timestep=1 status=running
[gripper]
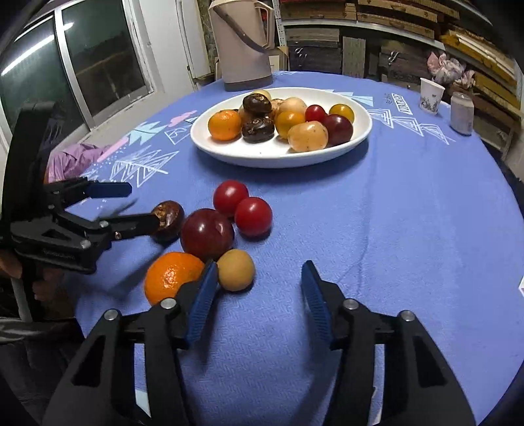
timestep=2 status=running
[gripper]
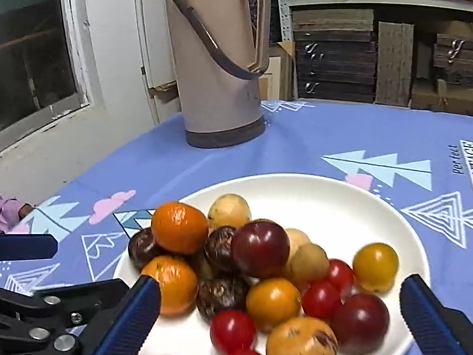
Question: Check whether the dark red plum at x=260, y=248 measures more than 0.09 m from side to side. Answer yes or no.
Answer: No.

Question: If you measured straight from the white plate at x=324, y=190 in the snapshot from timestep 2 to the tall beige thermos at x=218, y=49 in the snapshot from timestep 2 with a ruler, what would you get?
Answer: Looks like 0.283 m.

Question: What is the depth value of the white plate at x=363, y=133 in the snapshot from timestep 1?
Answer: 0.188 m from the camera.

